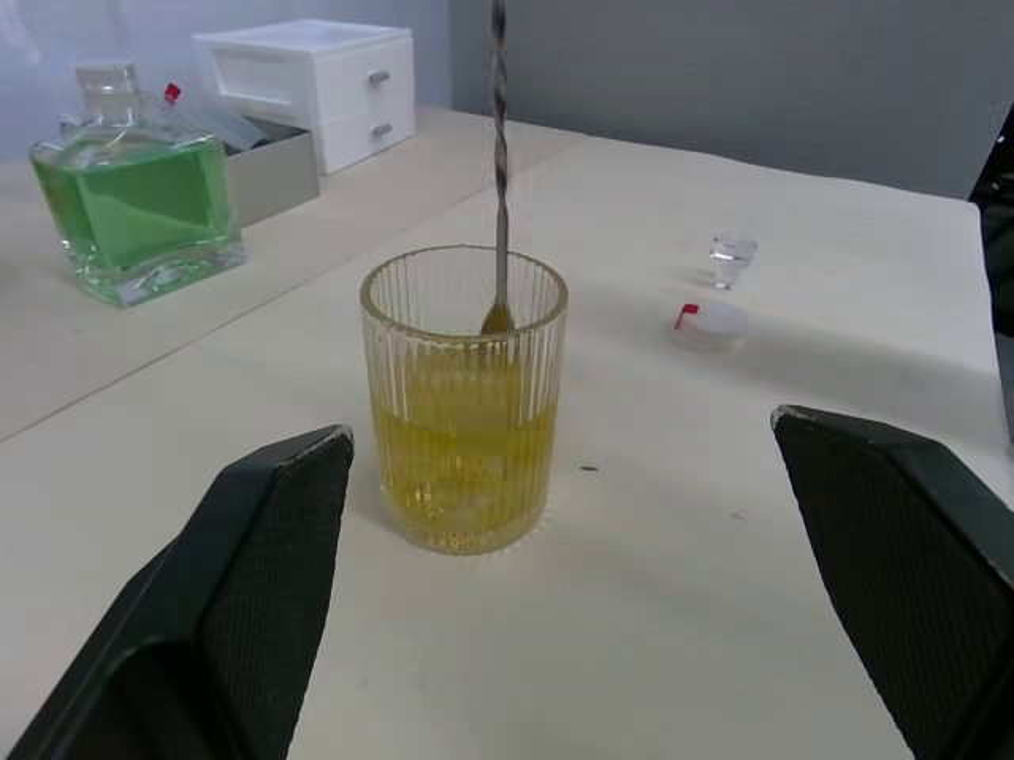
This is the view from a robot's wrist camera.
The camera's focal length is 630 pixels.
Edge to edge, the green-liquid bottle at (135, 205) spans eleven centimetres.
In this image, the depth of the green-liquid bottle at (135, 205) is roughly thirty-six centimetres.
